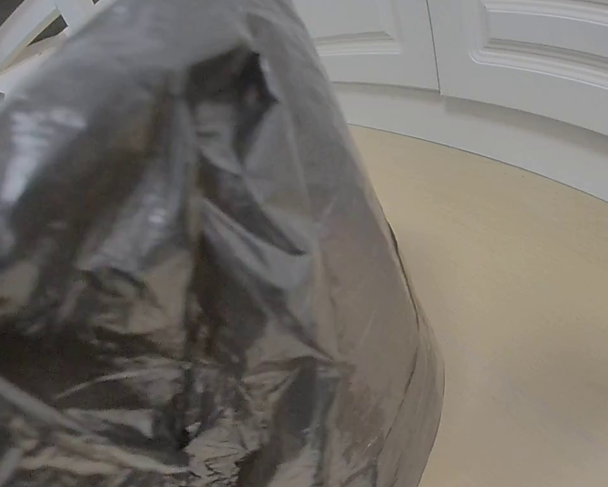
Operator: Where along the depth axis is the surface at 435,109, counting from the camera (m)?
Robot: About 0.436 m.
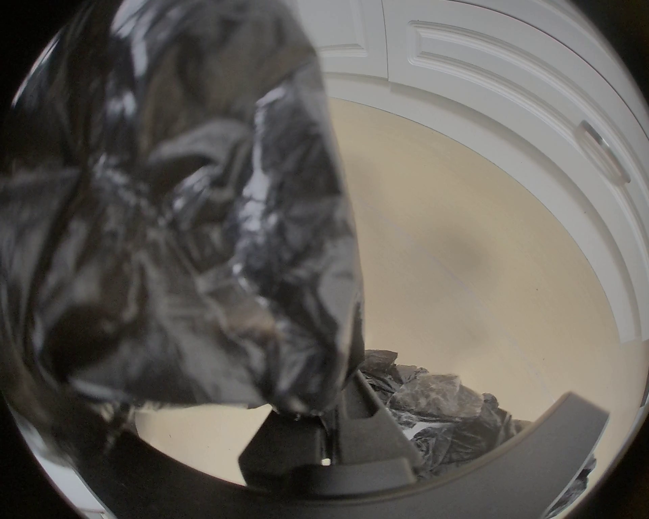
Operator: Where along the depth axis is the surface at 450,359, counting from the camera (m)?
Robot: About 0.138 m.
